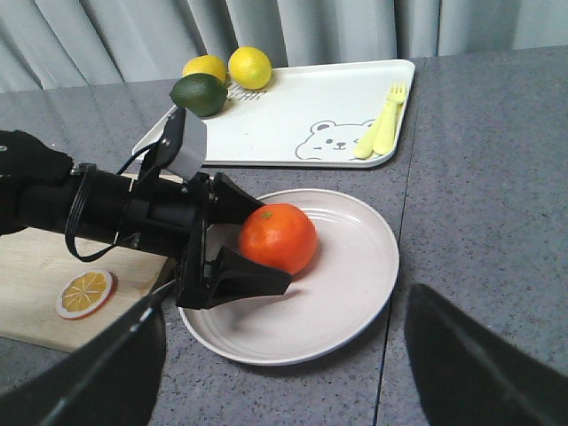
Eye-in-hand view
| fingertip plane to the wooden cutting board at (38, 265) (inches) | 12.6 |
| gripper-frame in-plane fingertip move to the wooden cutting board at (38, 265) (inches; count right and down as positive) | (-10.5, 6.3) |
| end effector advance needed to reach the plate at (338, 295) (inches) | 8.7 |
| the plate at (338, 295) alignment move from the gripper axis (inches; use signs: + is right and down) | (1.7, 5.2) |
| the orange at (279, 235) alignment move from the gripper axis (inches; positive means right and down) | (-0.3, 3.3) |
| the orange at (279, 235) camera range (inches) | 14.4 |
